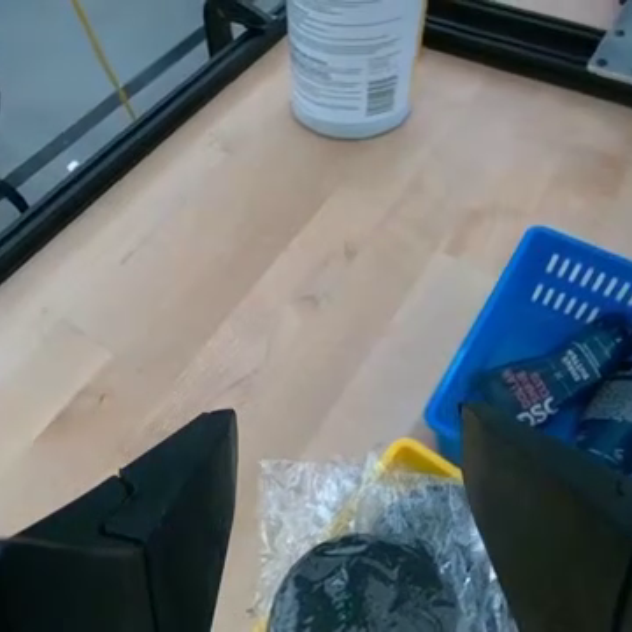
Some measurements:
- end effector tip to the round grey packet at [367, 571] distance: 0.132 meters
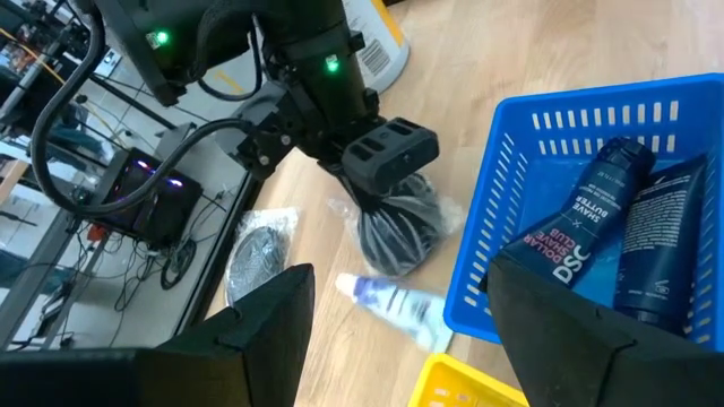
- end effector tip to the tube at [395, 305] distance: 0.165 meters
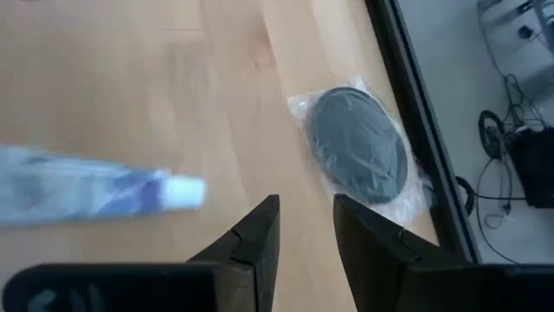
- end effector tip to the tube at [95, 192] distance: 0.102 meters
